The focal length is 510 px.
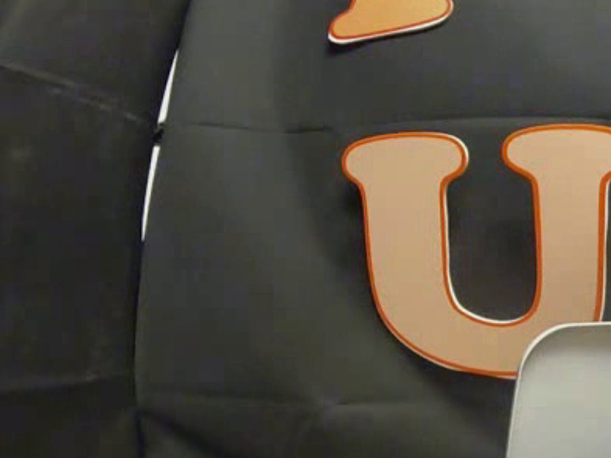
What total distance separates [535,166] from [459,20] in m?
0.28

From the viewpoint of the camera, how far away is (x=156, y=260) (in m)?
0.71

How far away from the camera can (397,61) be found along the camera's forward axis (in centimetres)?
63.6

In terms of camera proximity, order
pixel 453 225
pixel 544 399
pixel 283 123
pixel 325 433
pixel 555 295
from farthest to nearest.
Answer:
pixel 283 123, pixel 325 433, pixel 453 225, pixel 555 295, pixel 544 399

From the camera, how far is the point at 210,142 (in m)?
0.72

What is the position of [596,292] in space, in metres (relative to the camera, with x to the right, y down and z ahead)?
(0.304, 0.072, 0.455)

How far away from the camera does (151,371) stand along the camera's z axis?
0.69 metres

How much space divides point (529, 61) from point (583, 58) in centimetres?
6.8

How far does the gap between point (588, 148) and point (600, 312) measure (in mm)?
204

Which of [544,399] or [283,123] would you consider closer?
[544,399]

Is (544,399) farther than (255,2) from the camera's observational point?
No

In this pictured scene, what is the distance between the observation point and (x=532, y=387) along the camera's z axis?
0.30m

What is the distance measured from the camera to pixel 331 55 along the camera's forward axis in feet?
2.27

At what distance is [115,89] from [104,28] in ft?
0.37

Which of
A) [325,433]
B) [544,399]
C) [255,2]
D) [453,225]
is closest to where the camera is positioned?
[544,399]

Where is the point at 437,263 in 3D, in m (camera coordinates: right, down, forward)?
(0.157, 0.046, 0.577)

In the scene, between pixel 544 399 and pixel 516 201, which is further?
pixel 516 201

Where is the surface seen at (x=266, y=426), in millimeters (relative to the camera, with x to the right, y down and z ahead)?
(-68, 301, 642)

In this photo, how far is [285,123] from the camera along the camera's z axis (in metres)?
0.70

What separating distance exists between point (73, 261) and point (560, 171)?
2.001ft

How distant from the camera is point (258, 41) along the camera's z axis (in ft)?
2.45

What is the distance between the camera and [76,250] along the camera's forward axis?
0.63 m

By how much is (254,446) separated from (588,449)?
1.575ft
